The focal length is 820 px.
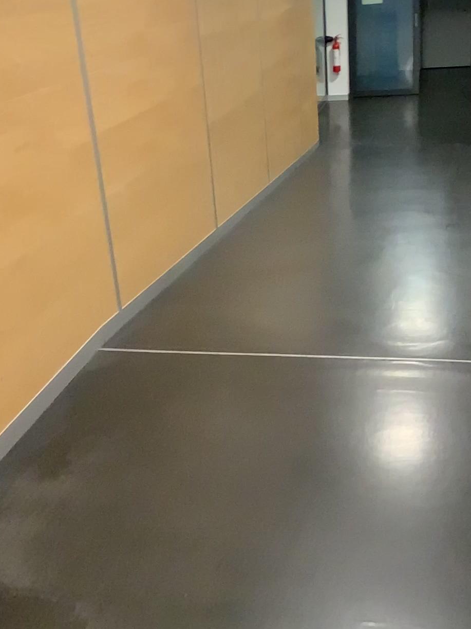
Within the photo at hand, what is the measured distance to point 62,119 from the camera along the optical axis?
10.0ft

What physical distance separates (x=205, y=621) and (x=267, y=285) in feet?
7.40

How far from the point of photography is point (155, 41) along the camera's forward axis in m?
4.09

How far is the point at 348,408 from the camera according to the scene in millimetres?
2769

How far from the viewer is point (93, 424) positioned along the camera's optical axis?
2.82 meters

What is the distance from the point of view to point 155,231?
13.6 ft

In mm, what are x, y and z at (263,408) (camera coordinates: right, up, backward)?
(97, -322, -2824)

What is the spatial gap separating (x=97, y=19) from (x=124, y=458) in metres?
1.82

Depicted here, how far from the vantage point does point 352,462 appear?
8.11 feet

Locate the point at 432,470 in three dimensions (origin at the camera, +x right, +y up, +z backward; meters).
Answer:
(0.58, -0.45, -2.39)

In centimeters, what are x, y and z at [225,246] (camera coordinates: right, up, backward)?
(-6, 40, -476)

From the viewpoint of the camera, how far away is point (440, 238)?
4503 millimetres

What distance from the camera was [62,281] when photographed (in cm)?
311

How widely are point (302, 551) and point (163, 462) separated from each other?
0.61 meters

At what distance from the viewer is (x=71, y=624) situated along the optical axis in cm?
196

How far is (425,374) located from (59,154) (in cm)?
156
